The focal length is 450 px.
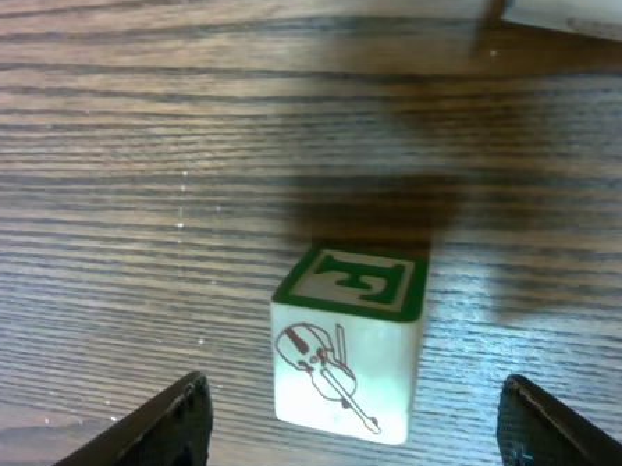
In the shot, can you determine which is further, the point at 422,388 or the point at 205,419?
the point at 422,388

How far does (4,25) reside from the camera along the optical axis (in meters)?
0.121

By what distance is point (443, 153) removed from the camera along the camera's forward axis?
0.318 feet

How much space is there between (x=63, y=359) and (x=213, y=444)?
0.196 feet

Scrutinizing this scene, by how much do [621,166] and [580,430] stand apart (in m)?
0.054

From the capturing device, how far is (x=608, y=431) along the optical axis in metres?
0.108

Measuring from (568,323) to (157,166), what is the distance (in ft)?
0.360

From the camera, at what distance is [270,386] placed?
0.451 ft

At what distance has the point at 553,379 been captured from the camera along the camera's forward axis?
10.7 centimetres

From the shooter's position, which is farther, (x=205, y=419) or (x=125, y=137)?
(x=125, y=137)

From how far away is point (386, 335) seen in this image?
83 mm

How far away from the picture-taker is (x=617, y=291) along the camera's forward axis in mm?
95

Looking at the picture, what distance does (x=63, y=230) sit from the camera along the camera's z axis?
5.54 inches

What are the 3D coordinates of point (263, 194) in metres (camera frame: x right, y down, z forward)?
(-0.011, -0.010, 0.115)

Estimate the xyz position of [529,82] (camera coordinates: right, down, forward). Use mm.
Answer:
(44, -30, 86)

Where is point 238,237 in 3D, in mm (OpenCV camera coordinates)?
(-19, 1, 122)

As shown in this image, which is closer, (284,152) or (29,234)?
(284,152)

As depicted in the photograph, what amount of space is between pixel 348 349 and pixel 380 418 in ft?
0.054

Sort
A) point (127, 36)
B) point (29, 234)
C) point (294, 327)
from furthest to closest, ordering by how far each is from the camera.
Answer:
1. point (29, 234)
2. point (127, 36)
3. point (294, 327)

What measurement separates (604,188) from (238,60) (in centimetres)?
8.5

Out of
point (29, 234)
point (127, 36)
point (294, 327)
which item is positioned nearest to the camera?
point (294, 327)

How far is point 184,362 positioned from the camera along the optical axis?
14.5cm

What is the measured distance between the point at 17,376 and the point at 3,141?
0.295 ft
